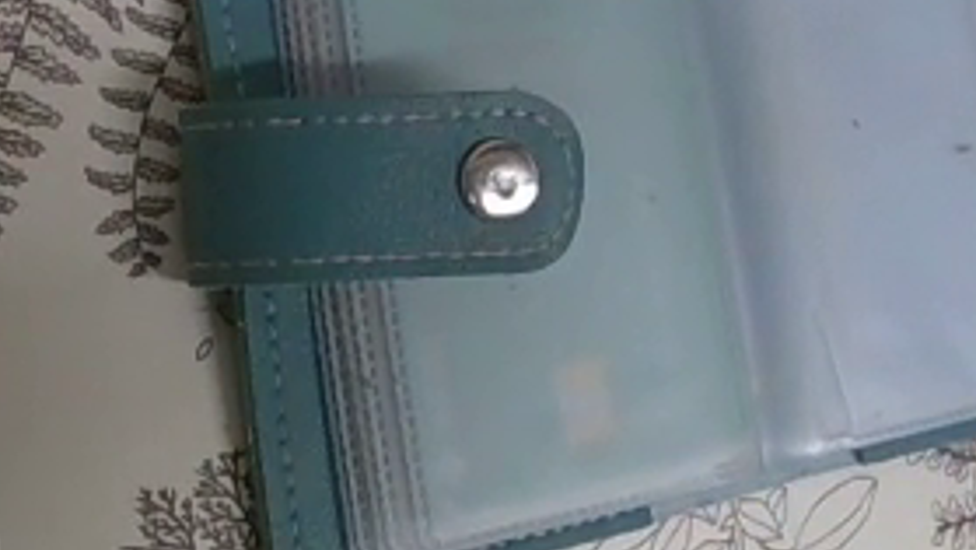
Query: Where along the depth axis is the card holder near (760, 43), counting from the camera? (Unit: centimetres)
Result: 20.4 cm or so.
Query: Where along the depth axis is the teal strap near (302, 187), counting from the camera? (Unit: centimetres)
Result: 15.5 cm or so.
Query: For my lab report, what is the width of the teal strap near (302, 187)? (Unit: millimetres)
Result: Somewhere near 20 mm.
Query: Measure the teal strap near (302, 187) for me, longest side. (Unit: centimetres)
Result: I'd put the teal strap near (302, 187) at 4.7 cm.
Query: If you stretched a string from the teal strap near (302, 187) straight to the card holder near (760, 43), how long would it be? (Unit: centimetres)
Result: I get 8.5 cm.
